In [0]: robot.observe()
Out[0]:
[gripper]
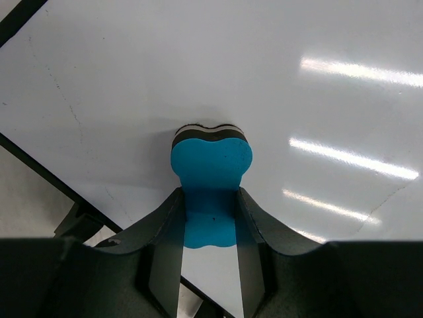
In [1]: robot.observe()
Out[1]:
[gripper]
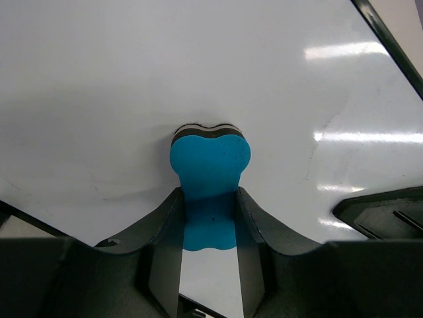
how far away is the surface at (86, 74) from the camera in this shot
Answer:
12.4 cm
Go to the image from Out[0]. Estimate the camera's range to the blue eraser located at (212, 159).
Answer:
12.5 cm
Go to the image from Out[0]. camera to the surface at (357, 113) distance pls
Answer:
13.8 cm
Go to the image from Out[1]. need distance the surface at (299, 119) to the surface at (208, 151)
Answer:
5.4 cm
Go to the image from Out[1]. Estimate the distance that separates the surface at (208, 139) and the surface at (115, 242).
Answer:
6.7 cm
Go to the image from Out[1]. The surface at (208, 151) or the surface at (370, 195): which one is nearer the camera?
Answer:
the surface at (208, 151)
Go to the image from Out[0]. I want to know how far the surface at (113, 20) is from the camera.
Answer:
10.9 cm
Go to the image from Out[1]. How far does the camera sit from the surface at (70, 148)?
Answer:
13.9 cm
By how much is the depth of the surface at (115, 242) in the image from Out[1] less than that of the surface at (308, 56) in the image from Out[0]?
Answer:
4.7 cm
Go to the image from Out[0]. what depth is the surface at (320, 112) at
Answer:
13.6 cm
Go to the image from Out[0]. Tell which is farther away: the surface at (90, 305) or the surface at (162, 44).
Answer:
the surface at (162, 44)
